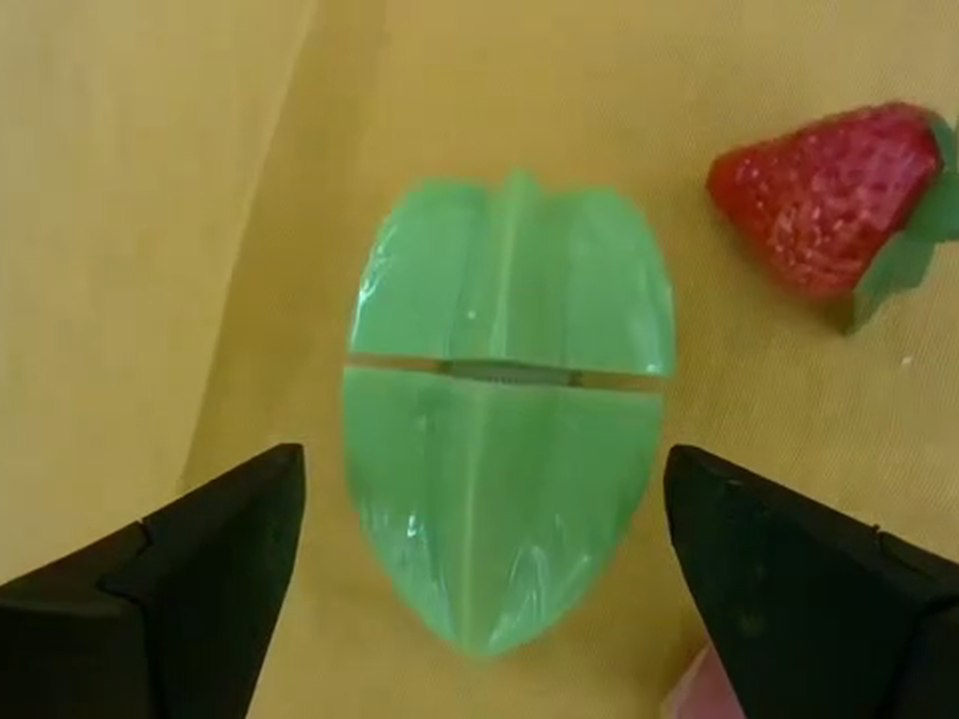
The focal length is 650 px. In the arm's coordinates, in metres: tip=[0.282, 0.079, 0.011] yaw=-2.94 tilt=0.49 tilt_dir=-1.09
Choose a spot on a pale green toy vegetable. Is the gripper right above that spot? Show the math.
Pale green toy vegetable: pixel (518, 292)
Where the gripper would land: (489, 478)
Error right in the picture ≈ 0.006 m
Error up in the picture ≈ 0.028 m
Picture right, in the arm's axes = (cos(yaw), sin(yaw)) = (cos(-2.94), sin(-2.94)) = (-0.980, -0.200)
Picture up, in the arm's axes = (-sin(yaw), cos(yaw)) = (0.200, -0.980)
Move = error right × picture right + error up × picture up = 0.006 × (-0.980, -0.200) + 0.028 × (0.200, -0.980) = (0.000, -0.029) m
Target = tip + move = (0.282, 0.079) + (0.000, -0.029) = (0.282, 0.050) m
Distance to move = √(0.000² + (-0.029)²) = 0.029 m
Lined up (within 0.02 m)? 0.029 ≥ 0.02, so no
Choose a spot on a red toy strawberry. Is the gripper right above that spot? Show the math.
Red toy strawberry: pixel (844, 196)
Where the gripper would land: (489, 478)
Error right in the picture ≈ 0.056 m
Error up in the picture ≈ 0.043 m
Picture right, in the arm's axes = (cos(yaw), sin(yaw)) = (cos(-2.94), sin(-2.94)) = (-0.980, -0.200)
Picture up, in the arm's axes = (-sin(yaw), cos(yaw)) = (0.200, -0.980)
Move = error right × picture right + error up × picture up = 0.056 × (-0.980, -0.200) + 0.043 × (0.200, -0.980) = (-0.046, -0.053) m
Target = tip + move = (0.282, 0.079) + (-0.046, -0.053) = (0.236, 0.026) m
Distance to move = √((-0.046)² + (-0.053)²) = 0.070 m
Lined up (within 0.02 m)? 0.070 ≥ 0.02, so no
